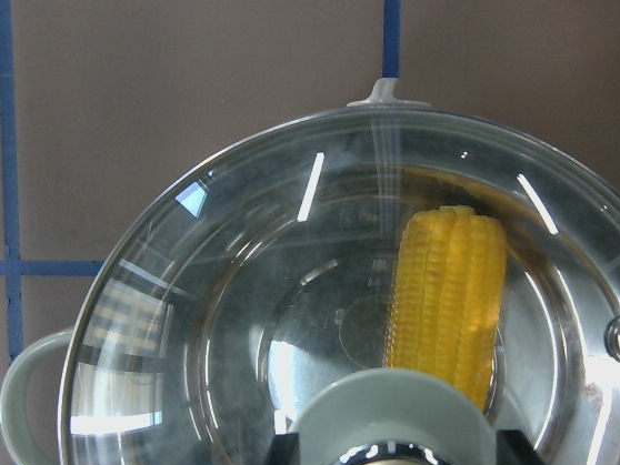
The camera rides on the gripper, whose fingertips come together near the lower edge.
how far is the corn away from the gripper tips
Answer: Estimated at 0.088 m.
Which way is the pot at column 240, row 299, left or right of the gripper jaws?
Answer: My answer: left.
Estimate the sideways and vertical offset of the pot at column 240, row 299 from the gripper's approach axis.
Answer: The gripper should go 0.073 m left and 0.032 m up.
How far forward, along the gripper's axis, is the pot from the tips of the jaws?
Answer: 0.107 m more.
